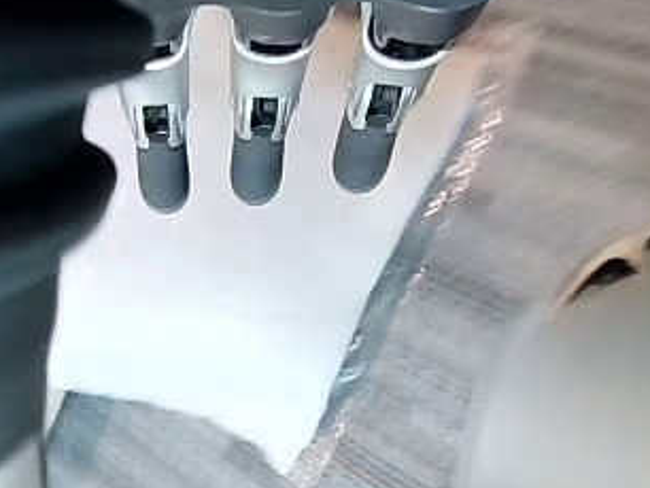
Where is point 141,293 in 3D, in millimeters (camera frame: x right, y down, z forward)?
(-140, 38, 473)

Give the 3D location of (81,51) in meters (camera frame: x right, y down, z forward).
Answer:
(-0.023, -0.018, 0.057)

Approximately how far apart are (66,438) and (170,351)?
1.282 ft

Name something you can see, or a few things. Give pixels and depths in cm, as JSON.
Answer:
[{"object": "white cushion", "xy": [211, 308], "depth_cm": 51.2}]

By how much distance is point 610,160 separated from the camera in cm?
57.7

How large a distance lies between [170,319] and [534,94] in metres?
0.374

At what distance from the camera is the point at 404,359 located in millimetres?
641

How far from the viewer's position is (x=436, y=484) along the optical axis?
2.044 ft

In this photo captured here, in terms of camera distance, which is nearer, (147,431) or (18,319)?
(18,319)

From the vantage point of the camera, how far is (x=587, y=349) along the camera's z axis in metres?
0.129

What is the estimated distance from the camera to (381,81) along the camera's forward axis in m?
0.147

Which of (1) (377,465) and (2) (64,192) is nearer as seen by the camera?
(2) (64,192)

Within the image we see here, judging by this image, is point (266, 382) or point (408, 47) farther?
point (266, 382)

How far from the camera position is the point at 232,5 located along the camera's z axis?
0.287 feet

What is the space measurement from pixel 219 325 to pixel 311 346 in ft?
0.349

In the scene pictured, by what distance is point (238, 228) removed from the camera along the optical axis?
501mm

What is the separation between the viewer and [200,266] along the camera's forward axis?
1.614 ft
